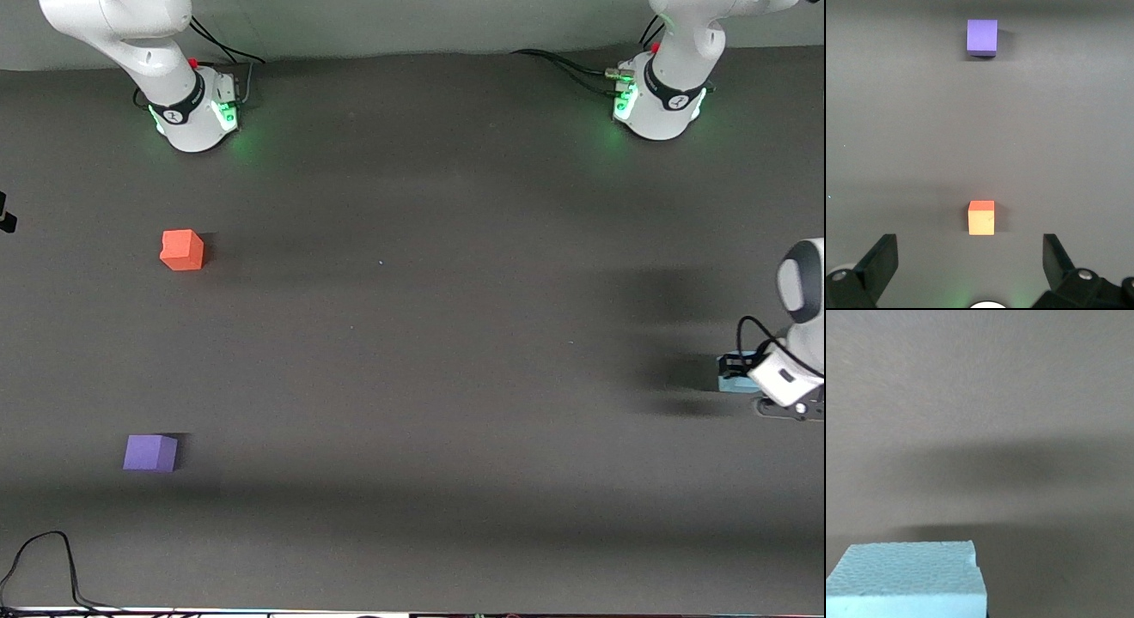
Input: farther from camera: the blue block located at [903, 593] than the spot at pixel [837, 327]? True or false?
Output: false
Input: what is distance of the spot at pixel [937, 529] to the camera
I need it in cm. Reply in plain English.
Output: It's about 21.4 centimeters away.
Input: the depth at the spot at pixel [1040, 460]? I need it in cm. Reply in plain English.
Output: 21.4 centimeters, roughly.
Input: Which object, the spot at pixel [907, 582] or the spot at pixel [1065, 325], has more distance to the camera? Reply in plain English.
Output: The spot at pixel [1065, 325] sits farther back.
Input: How far is the spot at pixel [1074, 331] from where the picture was taken? I need it in cm. Reply in plain English.
Output: Somewhere near 20.7 centimeters.
Input: What depth does the camera see the spot at pixel [905, 510] at? I need it in cm. Reply in plain English.
Output: The depth is 21.0 centimeters.
